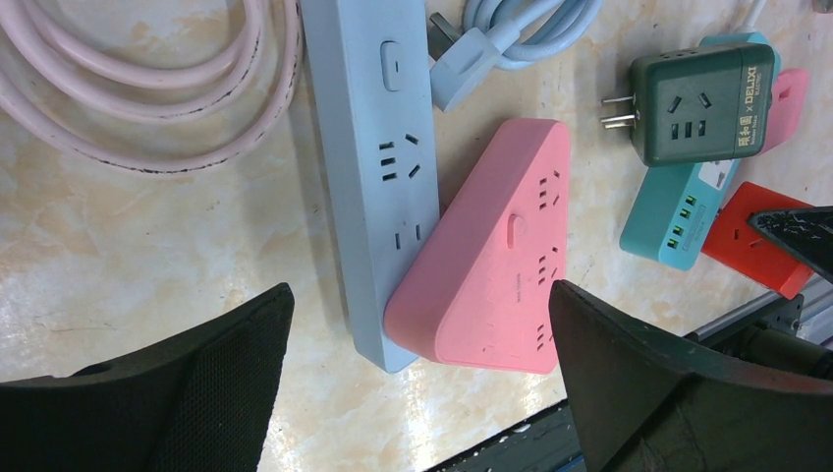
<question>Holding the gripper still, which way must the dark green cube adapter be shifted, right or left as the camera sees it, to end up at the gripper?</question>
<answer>left</answer>
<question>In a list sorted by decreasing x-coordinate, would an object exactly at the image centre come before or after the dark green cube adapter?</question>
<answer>after</answer>
